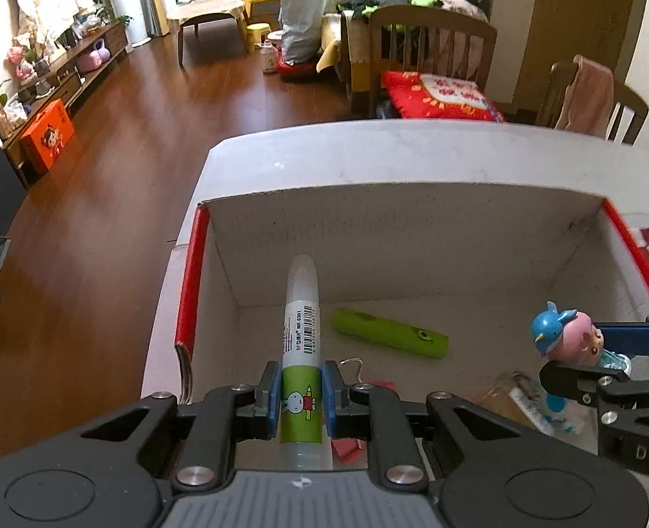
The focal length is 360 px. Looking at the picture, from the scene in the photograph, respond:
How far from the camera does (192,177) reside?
1.56m

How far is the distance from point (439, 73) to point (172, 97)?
1.76 m

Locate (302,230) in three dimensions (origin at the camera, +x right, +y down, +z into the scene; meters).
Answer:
(-0.013, -0.020, 0.213)

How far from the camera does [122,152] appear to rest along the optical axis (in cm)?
173.7

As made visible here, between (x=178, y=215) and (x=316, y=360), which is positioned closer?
(x=316, y=360)

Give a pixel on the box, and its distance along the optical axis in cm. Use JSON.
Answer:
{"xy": [400, 234], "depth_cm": 22.2}

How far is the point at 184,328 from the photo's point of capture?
13.9 cm

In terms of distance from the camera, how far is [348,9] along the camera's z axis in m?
1.86

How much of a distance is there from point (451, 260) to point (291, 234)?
0.11 m

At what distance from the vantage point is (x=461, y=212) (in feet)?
0.69

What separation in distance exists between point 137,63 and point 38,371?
313.2cm

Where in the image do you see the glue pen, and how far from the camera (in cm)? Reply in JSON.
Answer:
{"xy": [301, 344], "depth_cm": 15.6}

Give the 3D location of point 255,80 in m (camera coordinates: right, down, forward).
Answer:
(-0.462, -1.280, 2.231)

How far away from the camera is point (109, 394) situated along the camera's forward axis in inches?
36.16

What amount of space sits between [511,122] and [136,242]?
2.24 meters

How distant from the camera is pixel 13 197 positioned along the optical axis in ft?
4.69

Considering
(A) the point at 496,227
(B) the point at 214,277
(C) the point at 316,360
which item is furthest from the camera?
(A) the point at 496,227

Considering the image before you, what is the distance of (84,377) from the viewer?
944 millimetres

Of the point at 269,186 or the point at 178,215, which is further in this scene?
the point at 178,215
